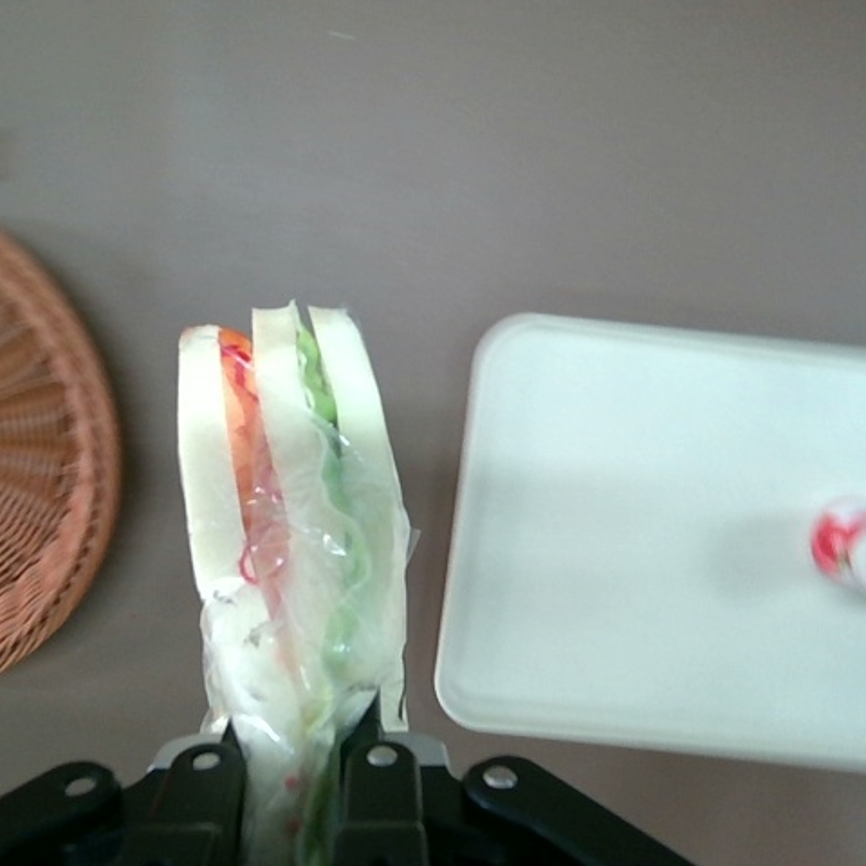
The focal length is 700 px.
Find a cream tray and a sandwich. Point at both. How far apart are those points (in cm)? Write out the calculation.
Cream tray: pixel (643, 542), depth: about 44.1 cm
Sandwich: pixel (291, 524), depth: about 13.9 cm
Difference in the image plane: about 19.9 cm
Depth difference = 44.1 - 13.9 = 30.2 cm
Straight-line distance = sqrt(difference in the image plane^2 + depth difference^2) = sqrt(19.9^2 + 30.2^2) = 36.2 cm
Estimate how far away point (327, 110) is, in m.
0.406
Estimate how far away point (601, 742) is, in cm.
46.4
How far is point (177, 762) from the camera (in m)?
0.114
